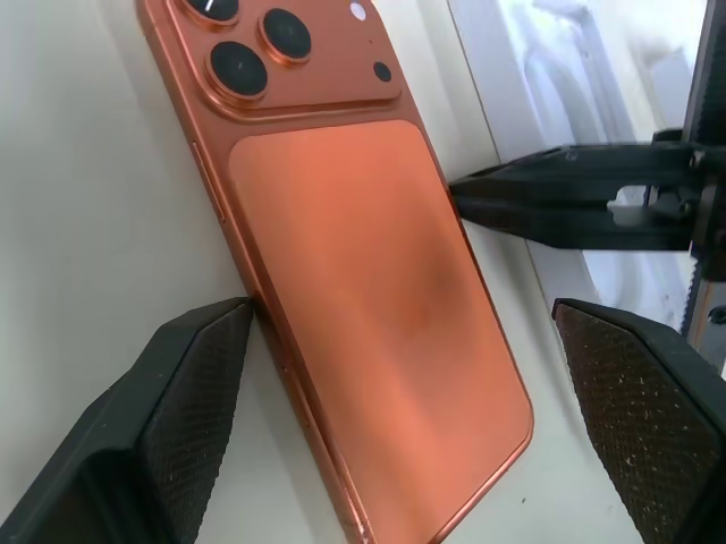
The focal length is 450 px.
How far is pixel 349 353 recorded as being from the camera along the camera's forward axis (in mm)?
102

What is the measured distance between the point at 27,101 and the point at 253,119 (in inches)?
1.73

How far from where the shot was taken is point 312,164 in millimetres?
108

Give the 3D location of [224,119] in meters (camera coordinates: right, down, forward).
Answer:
(-0.031, -0.034, 0.099)

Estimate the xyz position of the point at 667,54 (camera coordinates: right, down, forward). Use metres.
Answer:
(0.232, -0.167, 0.337)

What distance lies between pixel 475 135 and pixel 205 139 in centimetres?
11.7

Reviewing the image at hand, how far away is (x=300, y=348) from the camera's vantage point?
0.310 feet

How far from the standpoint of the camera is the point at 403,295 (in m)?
0.12

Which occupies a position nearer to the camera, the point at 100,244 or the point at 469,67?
the point at 100,244

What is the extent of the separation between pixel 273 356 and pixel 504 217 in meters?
0.09

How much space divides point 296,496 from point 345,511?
0.45 inches

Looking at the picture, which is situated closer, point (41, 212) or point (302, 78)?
point (41, 212)

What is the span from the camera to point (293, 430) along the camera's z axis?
101 mm

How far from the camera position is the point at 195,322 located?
0.08 metres

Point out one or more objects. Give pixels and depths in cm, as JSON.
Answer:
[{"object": "orange phone", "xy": [363, 283], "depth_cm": 10.8}]

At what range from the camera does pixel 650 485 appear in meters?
0.07

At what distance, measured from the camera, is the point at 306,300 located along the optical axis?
3.84 inches

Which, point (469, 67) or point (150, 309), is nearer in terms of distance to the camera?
point (150, 309)
